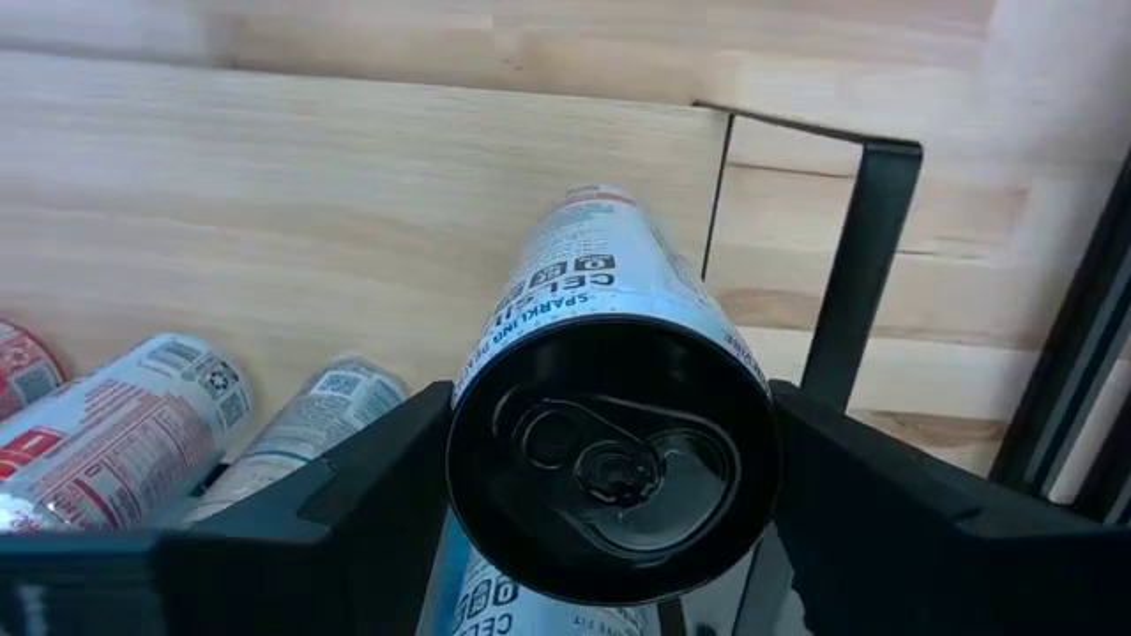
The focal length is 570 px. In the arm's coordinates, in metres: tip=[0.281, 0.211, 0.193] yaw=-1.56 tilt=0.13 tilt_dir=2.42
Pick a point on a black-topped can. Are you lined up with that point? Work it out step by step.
Black-topped can: at (614, 449)
Where the gripper would land: (613, 416)
Gap right in the image ≈ 0.000 m
Gap up in the image ≈ 0.007 m (measured in the arm's xy plane; from this camera angle, the point appears below the landing spot)
Image right, in the arm's axes = (cos(yaw), sin(yaw)) = (cos(-1.56), sin(-1.56)) = (0.011, -1.000)
Image up, in the arm's axes = (-sin(yaw), cos(yaw)) = (1.000, 0.011)
Move = gap right × image right + gap up × image up = 0.000 × (0.011, -1.000) + 0.007 × (1.000, 0.011) = (0.007, 0.000) m
Target = tip + move = (0.281, 0.211) + (0.007, 0.000) = (0.288, 0.211) m
Length of the move = √(0.007² + 0.000²) = 0.007 m
Lined up (within 0.02 m)? 0.007 < 0.02, so yes
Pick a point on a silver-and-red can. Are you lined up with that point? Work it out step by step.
Silver-and-red can: at (112, 447)
Where the gripper would land: (613, 416)
Gap right in the image ≈ -0.179 m
Gap up in the image ≈ -0.069 m
Image right, in the arm's axes = (cos(yaw), sin(yaw)) = (cos(-1.56), sin(-1.56)) = (0.011, -1.000)
Image up, in the arm's axes = (-sin(yaw), cos(yaw)) = (1.000, 0.011)
Move = gap right × image right + gap up × image up = -0.179 × (0.011, -1.000) + (-0.069) × (1.000, 0.011) = (-0.071, 0.178) m
Target = tip + move = (0.281, 0.211) + (-0.071, 0.178) = (0.210, 0.389) m
Length of the move = √((-0.071)² + 0.178²) = 0.192 m
Lined up (within 0.02 m)? 0.192 ≥ 0.02, so no
